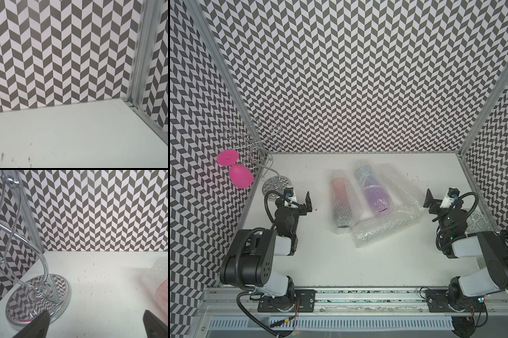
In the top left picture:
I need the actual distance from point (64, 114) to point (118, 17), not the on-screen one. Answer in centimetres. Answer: About 26.4 centimetres apart.
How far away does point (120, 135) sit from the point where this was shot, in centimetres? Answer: Depth: 41.6 centimetres.
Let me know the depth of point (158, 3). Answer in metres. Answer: Roughly 0.494 metres.
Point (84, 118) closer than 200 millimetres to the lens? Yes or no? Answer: no
